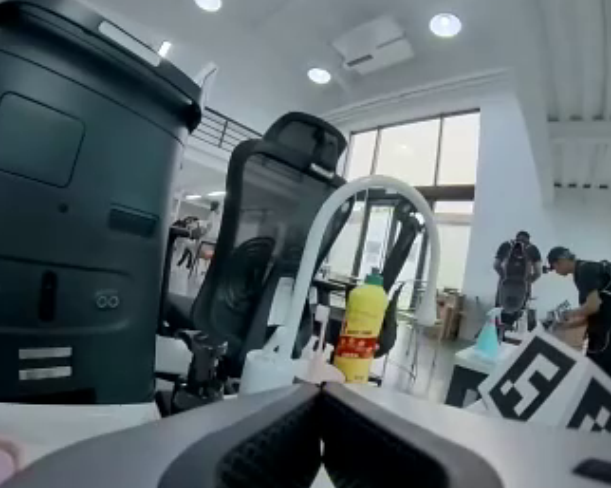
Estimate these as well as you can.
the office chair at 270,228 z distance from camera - 85.7 centimeters
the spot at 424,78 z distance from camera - 447.5 centimeters
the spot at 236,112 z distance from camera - 554.3 centimeters
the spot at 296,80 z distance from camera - 588.3 centimeters
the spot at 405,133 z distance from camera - 548.5 centimeters
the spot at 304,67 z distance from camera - 550.1 centimeters
